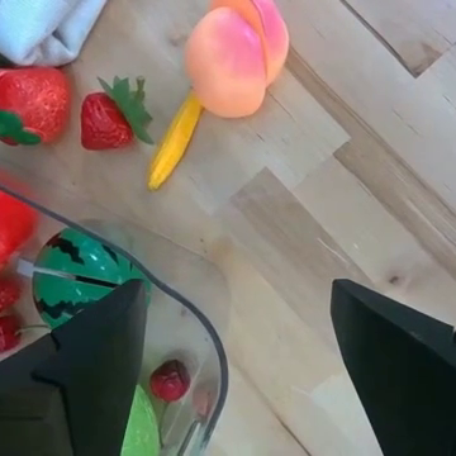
Operator: After turning the picture upside down, would the small watermelon near (77, 281) end up nearer the top edge than the peach near (238, 46)? Answer in JSON.
Robot: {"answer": "yes"}
Operator: To stop the small watermelon near (77, 281) from being pushed sideways into the peach near (238, 46), which side of the small watermelon near (77, 281) should a stopper go on, right or left, as the camera sees it? Answer in JSON.
Robot: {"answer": "right"}
Operator: If a sideways scanning beam hits the small watermelon near (77, 281) after the peach near (238, 46), is it travelling toward the left or right? Answer in JSON.
Robot: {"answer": "left"}
